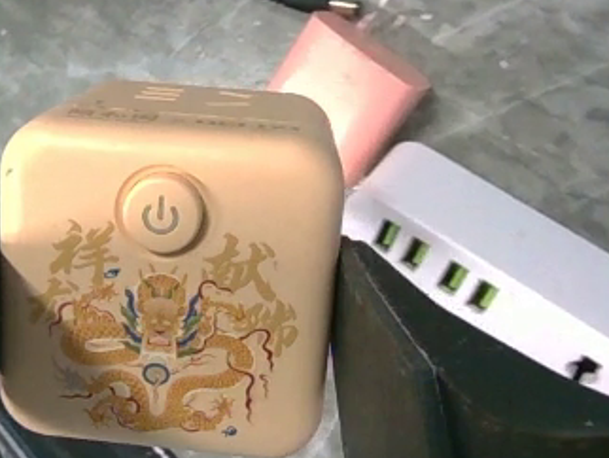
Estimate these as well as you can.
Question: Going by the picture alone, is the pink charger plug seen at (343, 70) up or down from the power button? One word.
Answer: up

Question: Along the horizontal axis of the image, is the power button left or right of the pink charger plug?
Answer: left

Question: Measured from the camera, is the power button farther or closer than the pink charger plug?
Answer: closer

